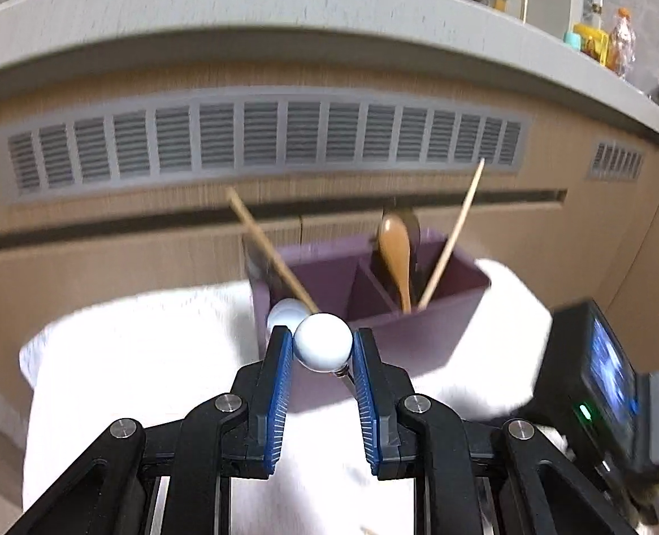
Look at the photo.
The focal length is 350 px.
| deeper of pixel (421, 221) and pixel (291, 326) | pixel (421, 221) |
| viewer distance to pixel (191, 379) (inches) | 11.1 |
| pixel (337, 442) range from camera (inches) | 10.0 |
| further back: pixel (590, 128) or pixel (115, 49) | pixel (590, 128) |
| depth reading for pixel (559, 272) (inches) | 23.4 |
